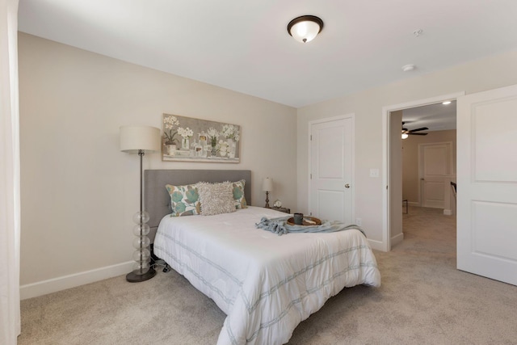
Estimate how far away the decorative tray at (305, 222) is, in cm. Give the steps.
Opposite edges: (286, 221), (321, 221)
True size ~ 34.5 cm
Apparent size = 321 - 286 = 35 px
Focal length ~ 230 px
Depth = focal length * true size / apparent size = 230 * 34.5 / 35 = 226.7 cm
